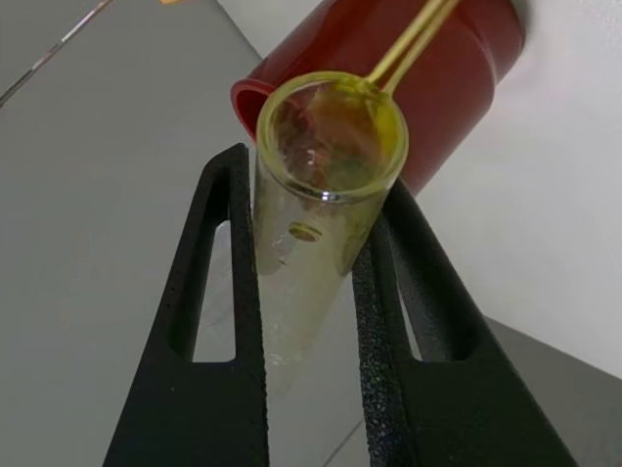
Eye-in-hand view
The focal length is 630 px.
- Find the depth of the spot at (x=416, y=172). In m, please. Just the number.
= 0.234
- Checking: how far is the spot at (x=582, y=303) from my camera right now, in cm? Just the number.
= 42.1
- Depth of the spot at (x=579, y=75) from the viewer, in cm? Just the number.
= 24.9
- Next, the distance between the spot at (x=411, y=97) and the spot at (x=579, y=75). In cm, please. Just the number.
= 7.3
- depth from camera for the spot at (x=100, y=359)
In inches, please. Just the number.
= 17.8
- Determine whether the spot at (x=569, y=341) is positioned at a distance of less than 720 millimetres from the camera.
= yes
